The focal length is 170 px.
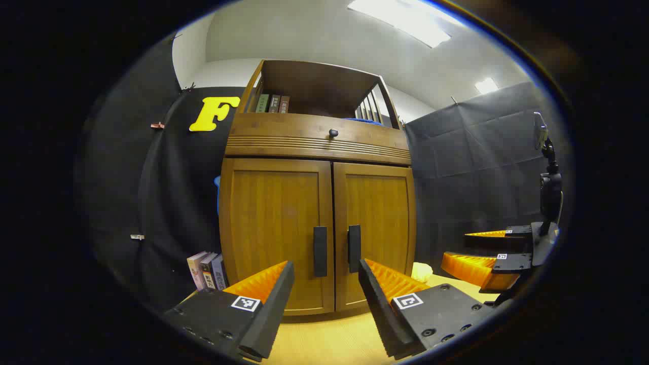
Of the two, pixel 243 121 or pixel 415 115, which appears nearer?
pixel 243 121

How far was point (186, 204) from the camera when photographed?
0.64 metres

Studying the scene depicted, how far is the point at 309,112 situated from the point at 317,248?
85.9cm

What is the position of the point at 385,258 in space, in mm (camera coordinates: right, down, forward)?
(195, 256, 422)

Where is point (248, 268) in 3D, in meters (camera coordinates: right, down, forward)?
(-0.188, 0.245, 0.332)

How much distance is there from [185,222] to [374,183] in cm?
92.2

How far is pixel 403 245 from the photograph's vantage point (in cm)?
44.3

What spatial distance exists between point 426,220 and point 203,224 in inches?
60.66

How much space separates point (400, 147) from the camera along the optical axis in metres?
0.50

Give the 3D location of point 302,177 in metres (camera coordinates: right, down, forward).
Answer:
(-0.049, -0.021, 0.409)

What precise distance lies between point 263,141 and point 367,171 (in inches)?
11.98

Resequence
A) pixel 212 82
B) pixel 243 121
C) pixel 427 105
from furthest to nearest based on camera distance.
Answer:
1. pixel 427 105
2. pixel 212 82
3. pixel 243 121

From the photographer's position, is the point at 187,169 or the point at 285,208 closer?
the point at 285,208

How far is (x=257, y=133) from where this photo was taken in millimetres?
401

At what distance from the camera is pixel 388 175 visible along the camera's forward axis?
46.6 centimetres

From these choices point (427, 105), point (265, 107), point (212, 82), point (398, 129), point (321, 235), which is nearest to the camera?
point (321, 235)

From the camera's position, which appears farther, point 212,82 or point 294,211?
point 212,82

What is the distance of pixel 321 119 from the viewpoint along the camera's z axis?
45.8 centimetres

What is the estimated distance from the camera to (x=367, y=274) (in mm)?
111

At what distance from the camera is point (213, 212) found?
69.9 centimetres

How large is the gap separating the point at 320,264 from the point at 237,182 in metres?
0.31

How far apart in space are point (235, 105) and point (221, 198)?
861 millimetres

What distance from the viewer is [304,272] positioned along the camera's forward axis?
36.8 centimetres
